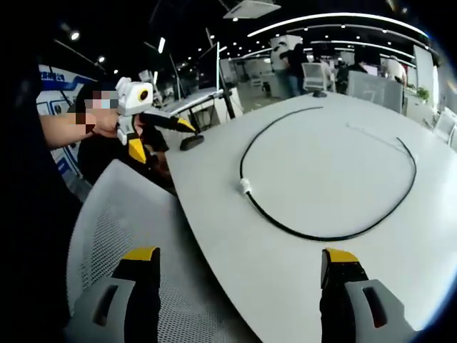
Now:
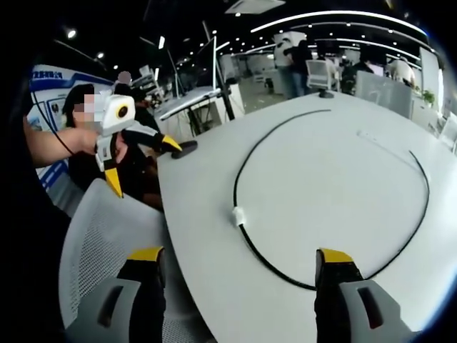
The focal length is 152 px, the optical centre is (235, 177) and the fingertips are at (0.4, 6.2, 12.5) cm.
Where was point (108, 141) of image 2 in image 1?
[129, 120]
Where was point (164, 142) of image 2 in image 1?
[179, 123]
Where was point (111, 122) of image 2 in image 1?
[132, 104]
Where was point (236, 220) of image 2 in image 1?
[243, 189]
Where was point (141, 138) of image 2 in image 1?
[158, 120]
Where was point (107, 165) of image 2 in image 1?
[130, 137]
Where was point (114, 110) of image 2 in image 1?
[136, 93]
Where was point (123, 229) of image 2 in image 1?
[137, 211]
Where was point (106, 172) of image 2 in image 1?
[130, 142]
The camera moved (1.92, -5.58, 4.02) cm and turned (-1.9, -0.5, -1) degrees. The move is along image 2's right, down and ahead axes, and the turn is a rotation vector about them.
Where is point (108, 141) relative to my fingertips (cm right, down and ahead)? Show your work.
In image 1: (129, 120)
Lens distortion: too large to triangulate
Depth by eye ≈ 18.7 cm
Right of the camera ≈ -22.0 cm
Down from the camera ≈ -6.2 cm
From the fingertips = (right, down, depth) - fingertips = (-22.0, -6.2, 18.7) - (0.4, 6.2, 12.5) = (-22.4, -12.4, 6.2) cm
Between the fingers? no
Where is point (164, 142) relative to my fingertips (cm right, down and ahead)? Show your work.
In image 1: (179, 123)
Lens distortion: too large to triangulate
Depth by eye ≈ 27.0 cm
Right of the camera ≈ -14.0 cm
Down from the camera ≈ -6.9 cm
From the fingertips = (right, down, depth) - fingertips = (-14.0, -6.9, 27.0) - (0.4, 6.2, 12.5) = (-14.4, -13.1, 14.5) cm
Between the fingers? no
